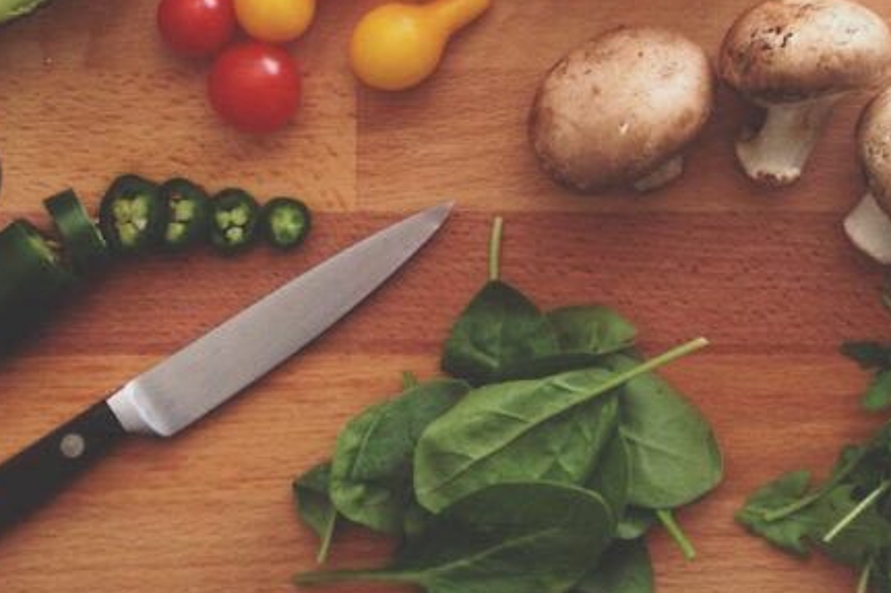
1. Could you estimate how far the mushroom cap located at (621, 106) is from the camera (centimetres)?
60.4 centimeters
2. Depth of the kitchen knife from the viewer (centimetres)?
62.9 centimeters
3. Give me the depth of the brown mushroom located at (799, 73). Report lengths in centimetres.
60.0 centimeters
4. Find the distance between pixel (468, 34) and the camera. Report lengths in centimetres.
64.0 centimeters
5. Would you say pixel (207, 259) sits under 30 centimeters away from the camera? (yes/no)
No
6. So how far away from us is pixel (530, 414) in this picture (centimetres)?
61.0 centimeters
7. What's the distance to pixel (406, 259) from the camera position (centimetres)?
63.5 centimeters
